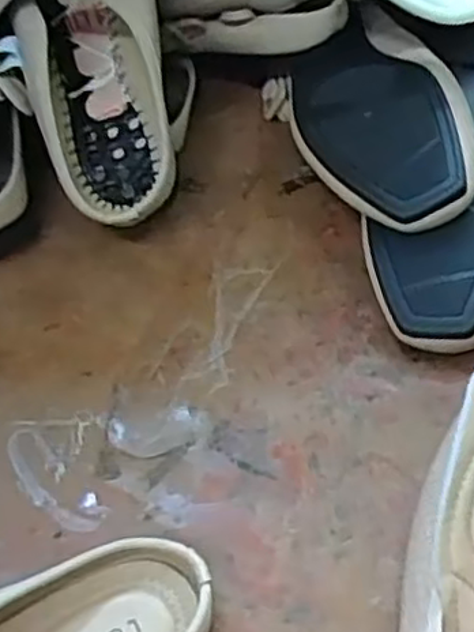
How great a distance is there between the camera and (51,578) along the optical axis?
30.8 cm

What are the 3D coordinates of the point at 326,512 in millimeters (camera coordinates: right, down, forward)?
(40, 86, 355)

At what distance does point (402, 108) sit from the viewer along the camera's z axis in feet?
1.378

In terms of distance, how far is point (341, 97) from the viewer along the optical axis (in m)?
0.448

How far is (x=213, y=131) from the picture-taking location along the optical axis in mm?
516

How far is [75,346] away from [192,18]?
19.9 cm

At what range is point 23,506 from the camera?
1.222ft

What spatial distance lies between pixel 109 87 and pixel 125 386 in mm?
156

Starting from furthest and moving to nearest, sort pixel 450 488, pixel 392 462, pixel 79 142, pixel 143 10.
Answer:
1. pixel 79 142
2. pixel 143 10
3. pixel 392 462
4. pixel 450 488

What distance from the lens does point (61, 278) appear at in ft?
1.460

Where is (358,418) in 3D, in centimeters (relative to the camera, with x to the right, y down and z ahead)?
(5.8, 4.8, 38.0)

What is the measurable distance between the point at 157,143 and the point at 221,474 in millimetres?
174

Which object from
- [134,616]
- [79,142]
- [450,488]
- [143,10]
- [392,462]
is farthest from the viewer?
[79,142]

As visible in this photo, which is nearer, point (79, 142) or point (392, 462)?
point (392, 462)

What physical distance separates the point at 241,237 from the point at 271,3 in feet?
0.445

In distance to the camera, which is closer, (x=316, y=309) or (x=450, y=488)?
(x=450, y=488)

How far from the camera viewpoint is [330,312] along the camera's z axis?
0.421 metres

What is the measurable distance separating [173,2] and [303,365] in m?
0.220

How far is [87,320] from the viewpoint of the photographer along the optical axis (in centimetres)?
42.7

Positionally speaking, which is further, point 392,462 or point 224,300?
point 224,300

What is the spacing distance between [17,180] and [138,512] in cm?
17.9

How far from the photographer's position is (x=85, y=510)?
36.8 centimetres

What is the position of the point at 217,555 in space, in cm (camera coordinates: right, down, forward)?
(-0.7, 10.1, 34.8)
